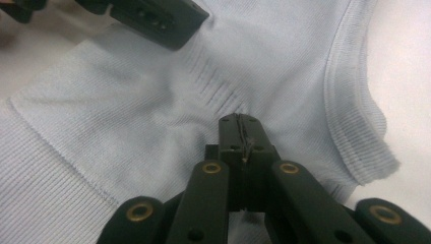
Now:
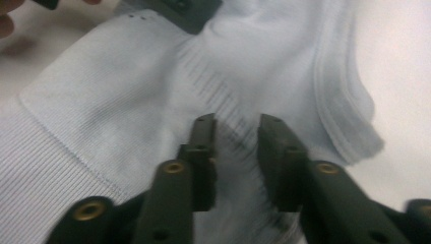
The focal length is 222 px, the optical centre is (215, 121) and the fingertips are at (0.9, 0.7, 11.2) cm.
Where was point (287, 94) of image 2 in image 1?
[296, 106]
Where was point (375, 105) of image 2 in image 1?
[386, 120]
